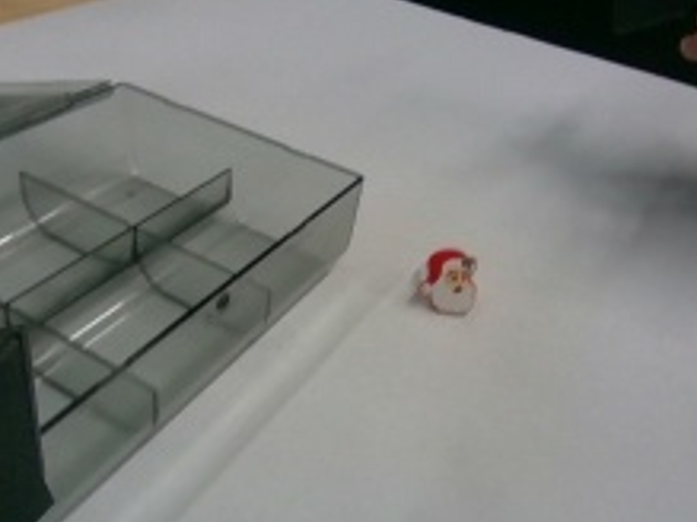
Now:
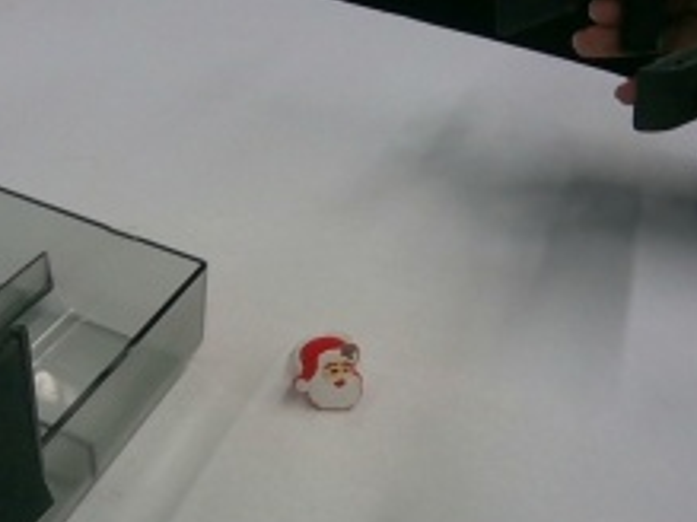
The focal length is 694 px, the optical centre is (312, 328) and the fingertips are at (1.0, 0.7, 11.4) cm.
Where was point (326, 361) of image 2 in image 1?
[448, 269]
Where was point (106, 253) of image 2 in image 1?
[280, 169]
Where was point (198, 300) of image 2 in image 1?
[352, 207]
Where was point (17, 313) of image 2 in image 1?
[193, 221]
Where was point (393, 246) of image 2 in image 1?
[503, 209]
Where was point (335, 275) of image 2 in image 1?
[455, 222]
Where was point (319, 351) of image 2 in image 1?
[444, 260]
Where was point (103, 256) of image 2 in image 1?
[277, 172]
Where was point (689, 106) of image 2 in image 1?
out of view
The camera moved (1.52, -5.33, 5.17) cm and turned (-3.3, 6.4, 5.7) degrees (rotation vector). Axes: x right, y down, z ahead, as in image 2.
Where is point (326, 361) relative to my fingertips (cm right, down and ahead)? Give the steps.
In image 1: (448, 269)
Lens distortion: small
With the camera's turn undone = (448, 269) rotated by (3.3, -6.4, -5.7) degrees = (361, 220)
Disparity in y = 220 - 361 = -141 px
Pixels from centre = 220 - 328 = -108 px
Depth = (focal length * move down - pixels from centre * move ahead) / disparity = (694 * (-5.33) - (-108) * 5.17) / (-141) = (-3699.02 - (-558.36)) / (-141) = -3140.66 / (-141) = 22.3 cm
Right of the camera = (x - centre x) * depth / focal length = (326 - 312) * 22.3 / 694 = 0.4 cm
Down from the camera = (y - centre y) * depth / focal length = (361 - 328) * 22.3 / 694 = 1.1 cm
Offset = (right, down, depth) - fingertips = (0.4, 1.1, 22.3) - (1.0, 0.7, 11.4) = (-0.6, 0.4, 10.9) cm
Between the fingers? no
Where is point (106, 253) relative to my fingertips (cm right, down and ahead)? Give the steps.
In image 1: (280, 169)
Lens distortion: small
With the camera's turn undone = (280, 169) rotated by (3.3, -6.4, -5.7) degrees = (182, 132)
Disparity in y = 132 - 253 = -121 px
Pixels from centre = 132 - 328 = -196 px
Depth = (focal length * move down - pixels from centre * move ahead) / disparity = (694 * (-5.33) - (-196) * 5.17) / (-121) = (-3699.02 - (-1013.32)) / (-121) = -2685.7 / (-121) = 22.2 cm
Right of the camera = (x - centre x) * depth / focal length = (106 - 312) * 22.2 / 694 = -6.6 cm
Down from the camera = (y - centre y) * depth / focal length = (253 - 328) * 22.2 / 694 = -2.4 cm
Offset = (right, down, depth) - fingertips = (-6.6, -2.4, 22.2) - (1.0, 0.7, 11.4) = (-7.6, -3.1, 10.8) cm
Between the fingers? no
